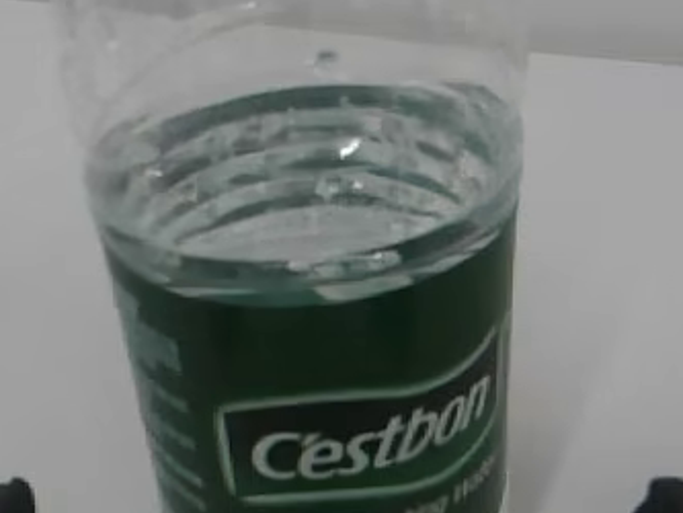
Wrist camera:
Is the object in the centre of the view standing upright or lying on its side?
Standing upright
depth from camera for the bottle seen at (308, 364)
About 4.8 inches from the camera.
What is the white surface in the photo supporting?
The white surface is supporting a clear plastic bottle with a green label.
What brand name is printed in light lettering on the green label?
C'estbon
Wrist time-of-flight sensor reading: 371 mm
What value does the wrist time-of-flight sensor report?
The wrist time-of-flight sensor reports 371 mm.
